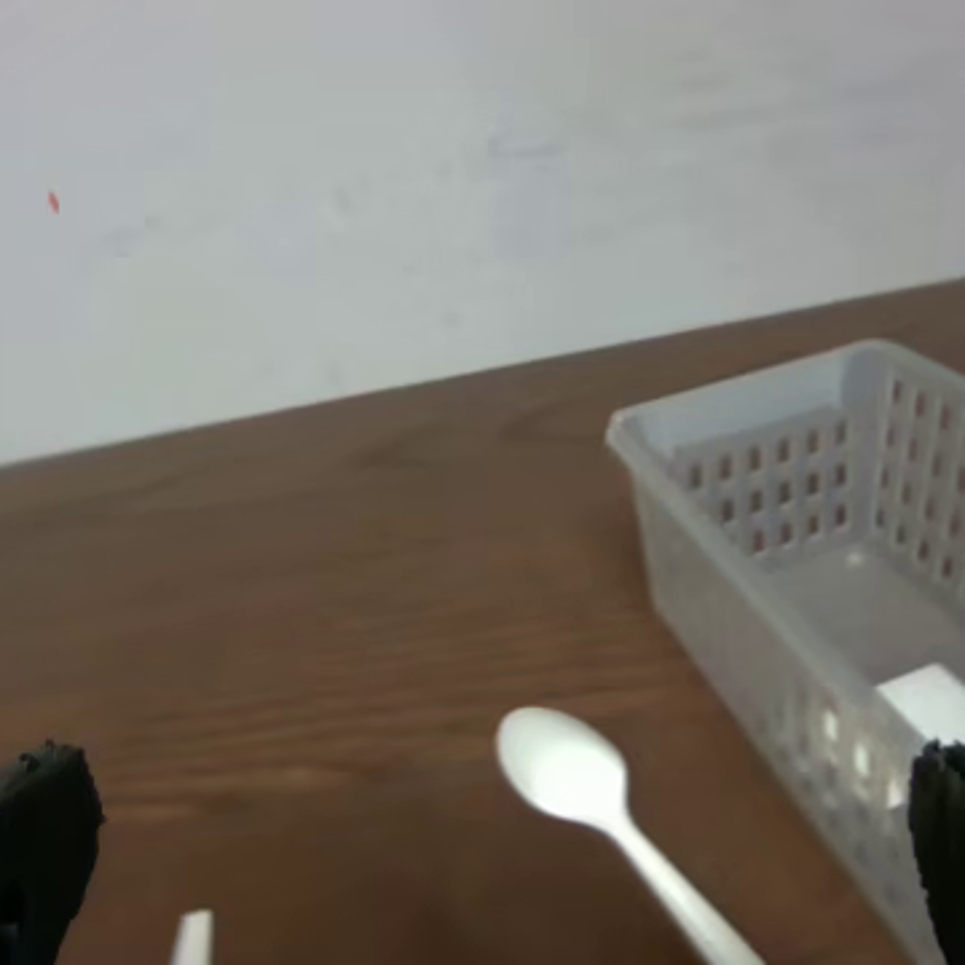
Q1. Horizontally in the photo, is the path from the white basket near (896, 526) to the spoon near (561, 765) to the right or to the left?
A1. left

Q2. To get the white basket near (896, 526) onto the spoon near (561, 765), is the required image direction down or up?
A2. down

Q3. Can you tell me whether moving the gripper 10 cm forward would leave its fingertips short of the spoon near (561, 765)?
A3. yep

